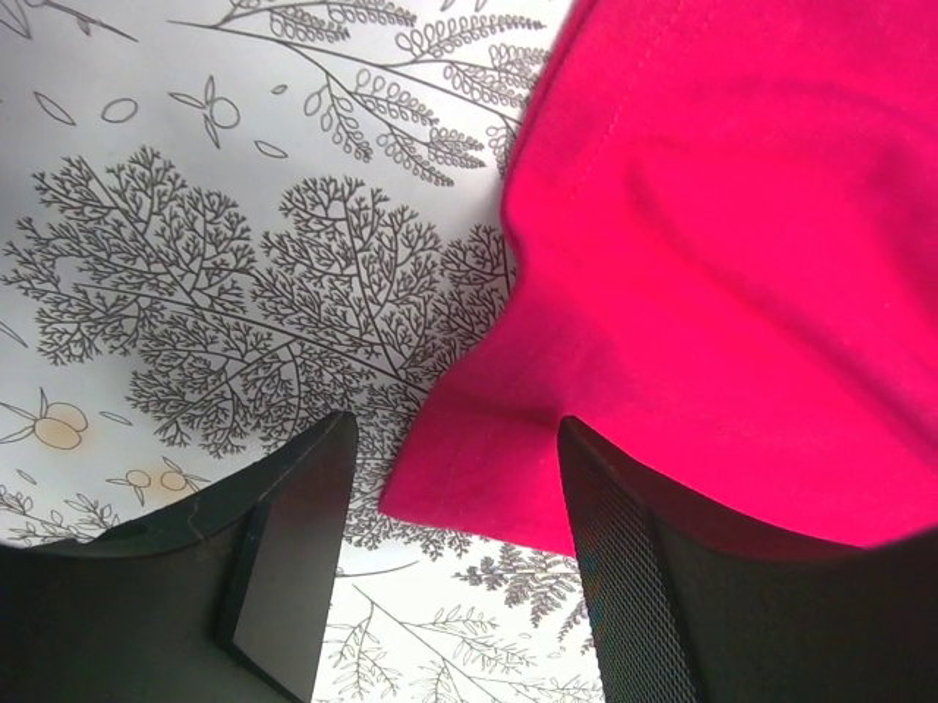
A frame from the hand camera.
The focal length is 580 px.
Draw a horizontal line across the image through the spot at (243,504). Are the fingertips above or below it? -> Above
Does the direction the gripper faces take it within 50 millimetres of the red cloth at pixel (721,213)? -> No
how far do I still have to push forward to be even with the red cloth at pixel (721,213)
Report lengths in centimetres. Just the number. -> 2.6
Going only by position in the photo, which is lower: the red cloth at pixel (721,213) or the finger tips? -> The finger tips
